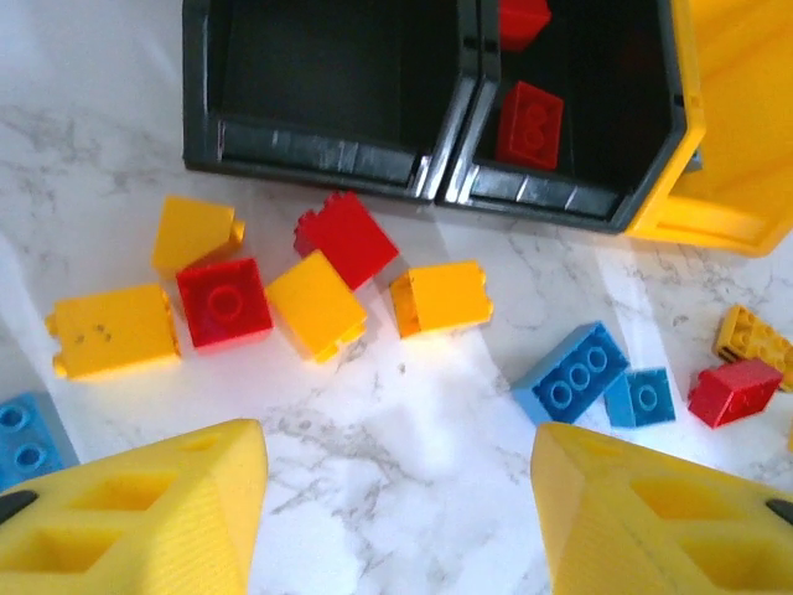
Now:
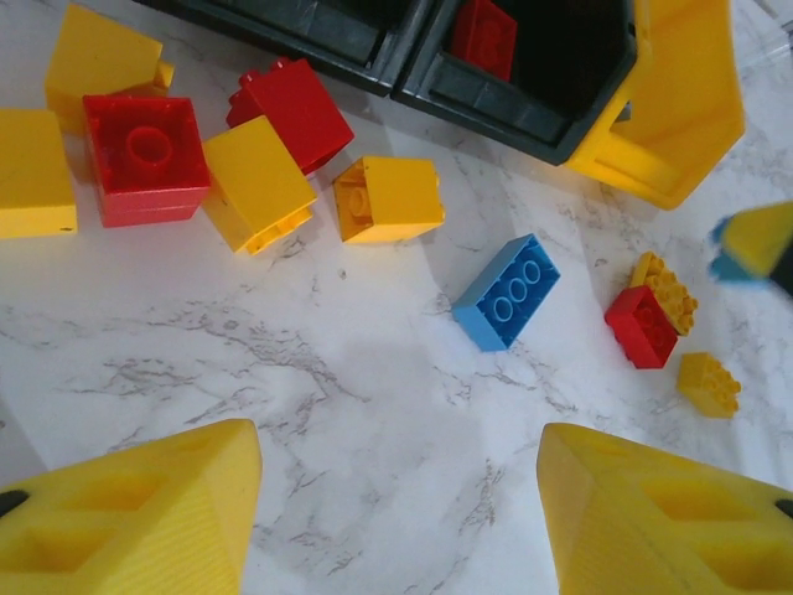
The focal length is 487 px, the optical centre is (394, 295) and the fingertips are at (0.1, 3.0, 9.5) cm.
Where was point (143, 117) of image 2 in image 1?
[219, 279]
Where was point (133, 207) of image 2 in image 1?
[217, 346]
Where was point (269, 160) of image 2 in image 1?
[324, 289]
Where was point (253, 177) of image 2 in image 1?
[311, 307]
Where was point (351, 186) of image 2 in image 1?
[404, 289]
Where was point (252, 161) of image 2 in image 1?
[309, 293]
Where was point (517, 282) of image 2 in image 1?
[579, 368]
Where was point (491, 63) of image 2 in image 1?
[537, 146]
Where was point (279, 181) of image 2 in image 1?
[332, 307]
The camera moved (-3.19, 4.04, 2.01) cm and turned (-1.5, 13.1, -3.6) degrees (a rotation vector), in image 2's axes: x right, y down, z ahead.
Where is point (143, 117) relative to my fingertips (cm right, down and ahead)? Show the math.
In image 1: (219, 279)
Lens distortion: small
Corrected for the turn = (219, 279) rotated by (1.5, -13.1, 3.6) degrees = (81, 247)
Parallax in y = 247 - 117 = 130 px
Pixels from centre = 247 - 295 = -48 px
Depth = (focal length * move down - pixels from centre * move ahead) / parallax = (487 * 4.04 - (-48) * 2.01) / 130 = (1967.48 - (-96.48)) / 130 = 2063.96 / 130 = 15.9 cm
Right of the camera = (x - centre x) * depth / focal length = (143 - 394) * 15.9 / 487 = -8.2 cm
Down from the camera = (y - centre y) * depth / focal length = (117 - 295) * 15.9 / 487 = -5.8 cm
From the fingertips = (right, down, depth) - fingertips = (-8.2, -5.8, 15.9) - (0.1, 3.0, 9.5) = (-8.3, -8.8, 6.4) cm
Would the fingertips close on that exact spot? no
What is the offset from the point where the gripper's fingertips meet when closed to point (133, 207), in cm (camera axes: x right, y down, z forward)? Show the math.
In image 1: (217, 346)
Lens distortion: small
Corrected for the turn = (217, 346) rotated by (1.5, -13.1, 3.6) degrees = (75, 322)
Parallax in y = 322 - 207 = 115 px
Pixels from centre = 322 - 295 = 27 px
Depth = (focal length * move down - pixels from centre * move ahead) / parallax = (487 * 4.04 - 27 * 2.01) / 115 = (1967.48 - 54.27) / 115 = 1913.21 / 115 = 16.6 cm
Right of the camera ≈ -9.0 cm
Down from the camera ≈ -3.0 cm
From the fingertips = (right, down, depth) - fingertips = (-9.0, -3.0, 16.6) - (0.1, 3.0, 9.5) = (-9.1, -6.0, 7.1) cm
Would the fingertips close on that exact spot? no
